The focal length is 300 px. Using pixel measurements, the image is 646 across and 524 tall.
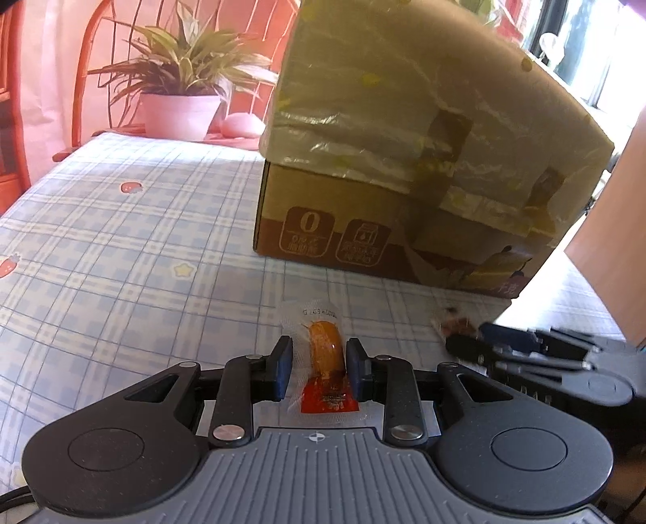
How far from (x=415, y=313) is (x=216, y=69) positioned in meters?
0.46

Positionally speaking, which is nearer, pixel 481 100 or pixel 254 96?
pixel 481 100

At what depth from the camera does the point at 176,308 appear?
0.18 m

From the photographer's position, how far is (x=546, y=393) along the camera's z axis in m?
0.11

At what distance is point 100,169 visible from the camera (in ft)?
0.92

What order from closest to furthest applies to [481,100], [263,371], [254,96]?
[263,371] < [481,100] < [254,96]

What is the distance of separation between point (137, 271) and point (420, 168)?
21.5cm

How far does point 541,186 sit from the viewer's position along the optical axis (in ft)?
0.62

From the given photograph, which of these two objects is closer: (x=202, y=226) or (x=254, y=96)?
(x=202, y=226)

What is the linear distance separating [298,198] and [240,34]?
14.92 inches

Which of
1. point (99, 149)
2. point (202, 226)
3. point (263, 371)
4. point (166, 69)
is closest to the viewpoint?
point (263, 371)

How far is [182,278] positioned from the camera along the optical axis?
0.20 metres

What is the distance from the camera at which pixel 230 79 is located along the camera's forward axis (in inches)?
15.97

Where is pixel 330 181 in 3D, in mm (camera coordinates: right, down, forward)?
(7, -60, 192)

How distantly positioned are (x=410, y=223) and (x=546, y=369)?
0.458 feet

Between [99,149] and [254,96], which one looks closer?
[99,149]

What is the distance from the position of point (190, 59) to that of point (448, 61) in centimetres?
41.9

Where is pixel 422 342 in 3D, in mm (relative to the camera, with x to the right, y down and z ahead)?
(79, 55, 218)

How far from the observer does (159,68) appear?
0.34m

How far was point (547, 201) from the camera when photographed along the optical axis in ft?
0.66

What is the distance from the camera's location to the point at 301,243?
0.23 meters

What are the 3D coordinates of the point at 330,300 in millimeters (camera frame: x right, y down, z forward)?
(8, 22, 226)

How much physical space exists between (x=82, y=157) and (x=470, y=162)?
0.45m
